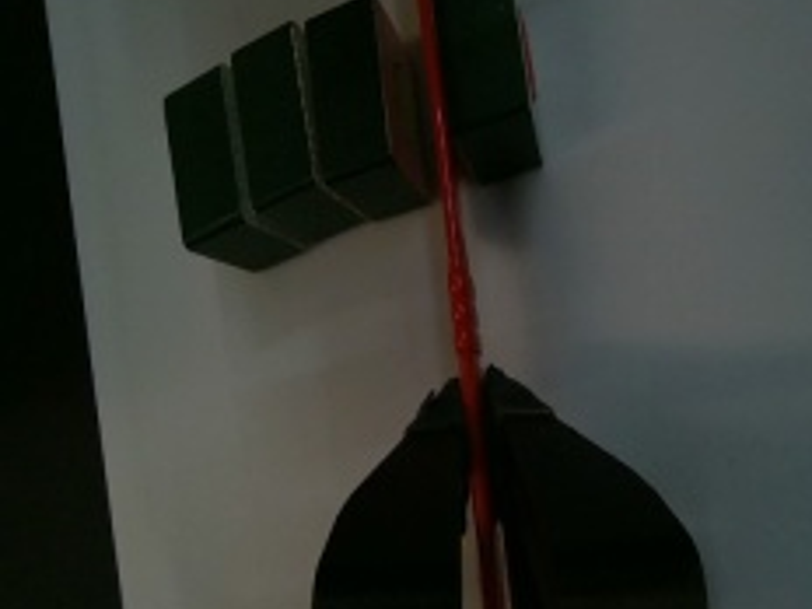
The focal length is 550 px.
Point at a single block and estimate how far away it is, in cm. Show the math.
Position in the image: (488, 61)
Endpoints: (441, 64), (524, 52)
Size in the image = √((524 - 441)² + (64 - 52)²) = 84 px
Physical size ≈ 2.1 cm
Distance from the camera = focal length × physical size / size in the image = 550 × 2.1 / 84 = 13.8 cm
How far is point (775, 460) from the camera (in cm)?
15.0
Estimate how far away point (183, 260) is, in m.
0.20
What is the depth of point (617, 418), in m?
0.16
